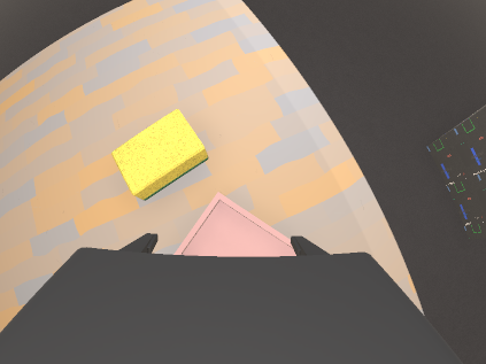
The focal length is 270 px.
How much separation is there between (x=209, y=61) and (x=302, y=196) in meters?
0.226

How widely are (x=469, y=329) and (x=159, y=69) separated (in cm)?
162.0

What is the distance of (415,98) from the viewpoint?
1.142 m

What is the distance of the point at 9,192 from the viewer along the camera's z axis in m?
0.311

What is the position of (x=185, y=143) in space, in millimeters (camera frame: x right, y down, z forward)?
(-62, -41, 286)

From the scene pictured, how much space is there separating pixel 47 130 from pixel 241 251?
33.9cm

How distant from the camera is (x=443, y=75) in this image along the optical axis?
46.69 inches

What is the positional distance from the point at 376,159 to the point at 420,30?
1.037m

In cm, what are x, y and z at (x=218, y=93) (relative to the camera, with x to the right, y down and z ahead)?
(-3.1, -11.7, 34.3)

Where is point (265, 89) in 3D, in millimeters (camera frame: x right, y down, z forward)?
(32, -124, 345)

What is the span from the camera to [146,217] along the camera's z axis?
0.305 meters

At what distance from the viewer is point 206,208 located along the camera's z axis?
308mm

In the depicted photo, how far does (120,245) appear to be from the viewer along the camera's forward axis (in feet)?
0.974

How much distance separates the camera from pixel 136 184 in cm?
27.5

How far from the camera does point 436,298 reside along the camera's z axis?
36.19 inches

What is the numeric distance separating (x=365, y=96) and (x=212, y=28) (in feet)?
3.262

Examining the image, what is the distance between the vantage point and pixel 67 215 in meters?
0.305
